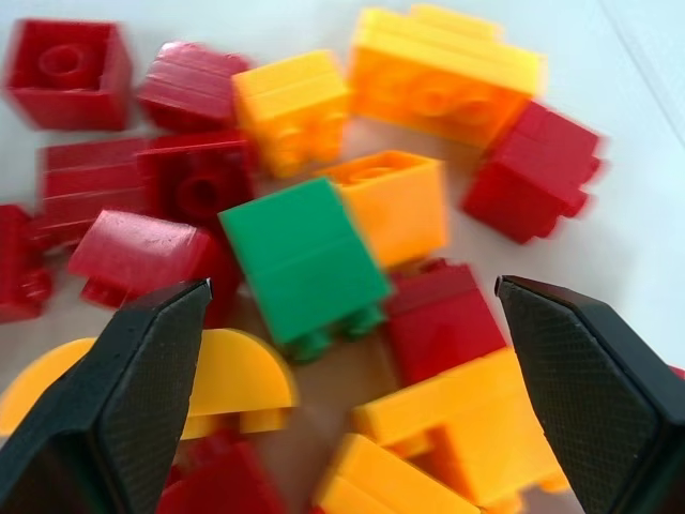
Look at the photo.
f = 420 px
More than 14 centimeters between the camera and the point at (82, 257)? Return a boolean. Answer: false
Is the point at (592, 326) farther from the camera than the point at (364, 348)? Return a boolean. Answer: false
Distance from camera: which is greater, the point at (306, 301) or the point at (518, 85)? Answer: the point at (518, 85)
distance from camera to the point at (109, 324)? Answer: around 7.3 centimeters
